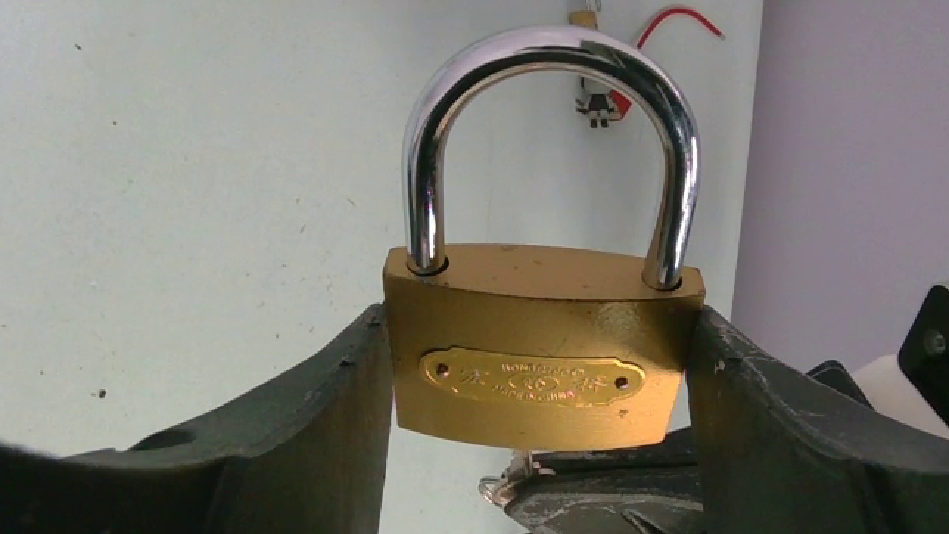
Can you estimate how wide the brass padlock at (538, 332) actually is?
Roughly 5.5 centimeters.
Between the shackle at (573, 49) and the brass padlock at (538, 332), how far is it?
Around 5.7 centimeters, point to point.
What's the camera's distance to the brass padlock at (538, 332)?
The depth is 13.0 centimeters.
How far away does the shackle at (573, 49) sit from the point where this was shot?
10.4 centimeters or so.
